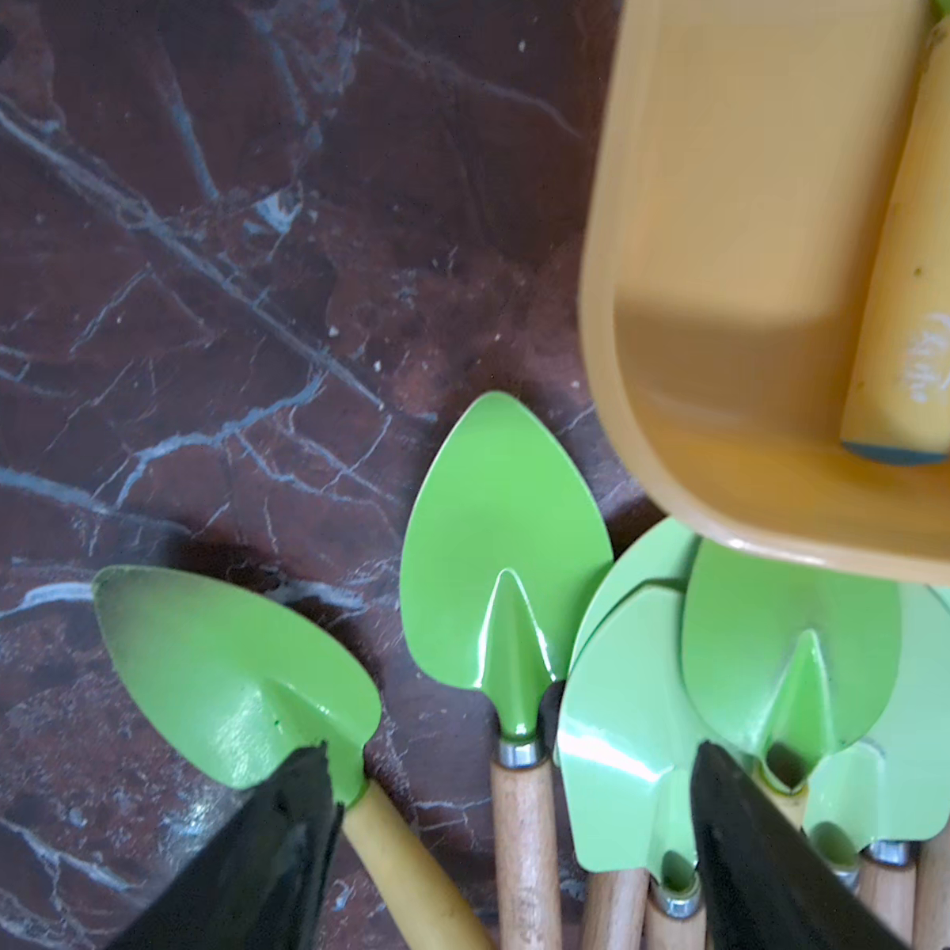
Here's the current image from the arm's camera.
The distance from the fingertips to the green shovel blade at (238, 678) is 0.130 metres.
The distance from the fingertips to the yellow handle at (434, 918) is 0.145 metres.
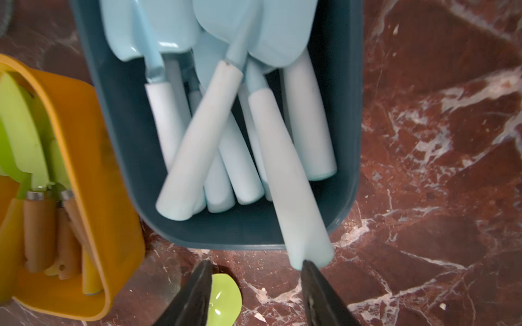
The distance from the fingertips to the yellow box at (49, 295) is 0.296 metres.
